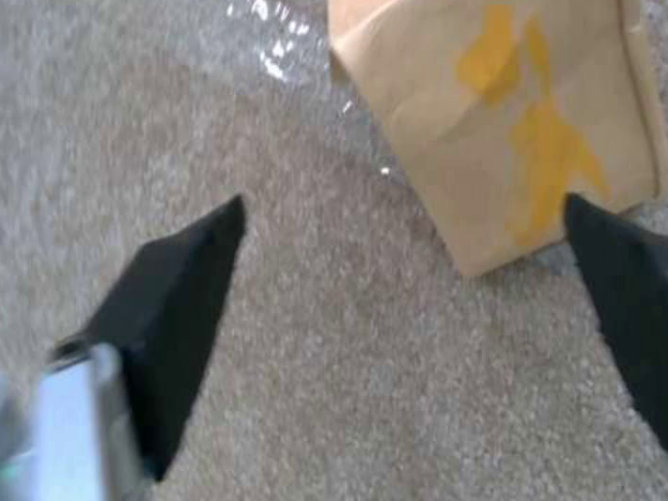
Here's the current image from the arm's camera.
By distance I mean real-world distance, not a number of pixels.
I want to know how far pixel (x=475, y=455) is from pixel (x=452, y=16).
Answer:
Around 12.6 centimeters, point to point.
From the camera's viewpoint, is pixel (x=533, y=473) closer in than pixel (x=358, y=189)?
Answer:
Yes
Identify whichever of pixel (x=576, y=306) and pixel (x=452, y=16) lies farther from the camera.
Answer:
Pixel (x=576, y=306) is more distant.
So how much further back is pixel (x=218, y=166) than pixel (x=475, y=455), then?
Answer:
The gap is 5.8 centimeters.
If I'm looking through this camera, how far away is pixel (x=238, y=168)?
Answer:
About 23.4 centimeters from the camera.
